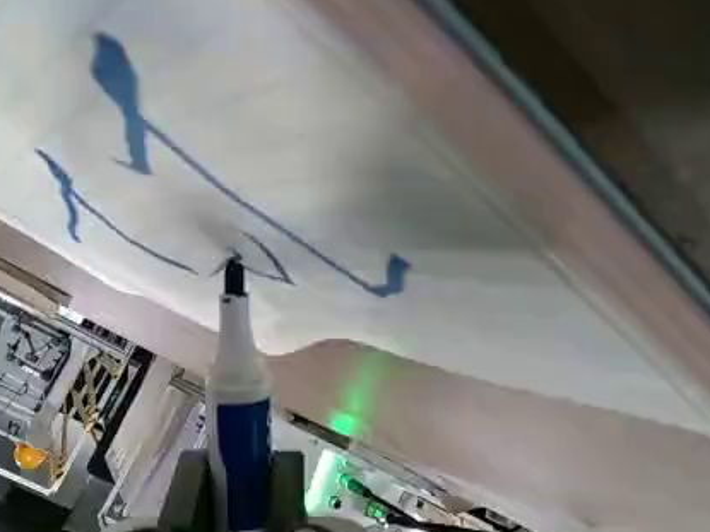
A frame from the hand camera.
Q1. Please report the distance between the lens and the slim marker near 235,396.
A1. Approximately 13.4 cm.

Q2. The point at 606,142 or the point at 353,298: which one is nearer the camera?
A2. The point at 606,142.

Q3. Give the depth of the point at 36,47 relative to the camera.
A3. Approximately 7.4 cm.

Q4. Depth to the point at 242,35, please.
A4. Approximately 5.7 cm.

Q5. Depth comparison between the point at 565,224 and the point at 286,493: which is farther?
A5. The point at 286,493.

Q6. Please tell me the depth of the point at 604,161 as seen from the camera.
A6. Approximately 6.6 cm.

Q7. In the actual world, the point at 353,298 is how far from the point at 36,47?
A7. Approximately 6.9 cm.

